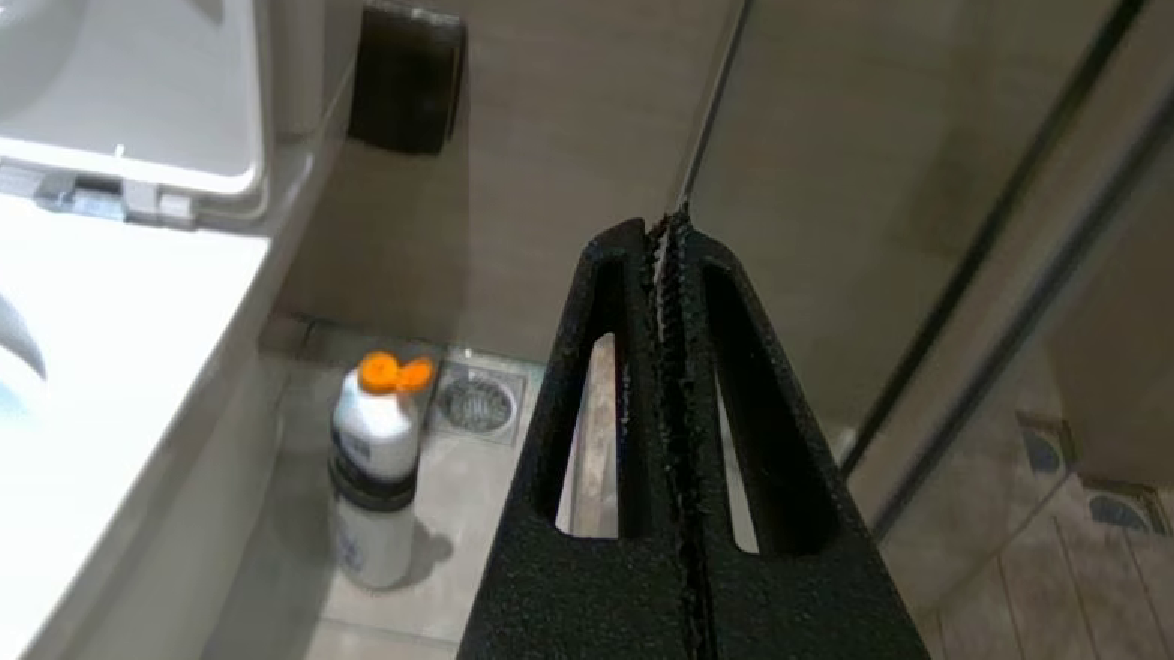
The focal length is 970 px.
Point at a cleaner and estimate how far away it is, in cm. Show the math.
Pixel: (378, 407)
Opposite edges: (330, 465), (415, 474)
Span in the image = sqrt((415 - 330)**2 + (474 - 465)**2) = 85 px
True span ~ 7.1 cm
Distance from the camera = focal length * true span / span in the image = 970 * 7.1 / 85 = 81.0 cm
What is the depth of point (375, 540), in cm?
83.8
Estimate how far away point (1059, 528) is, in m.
1.083
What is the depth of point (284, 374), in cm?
106.6
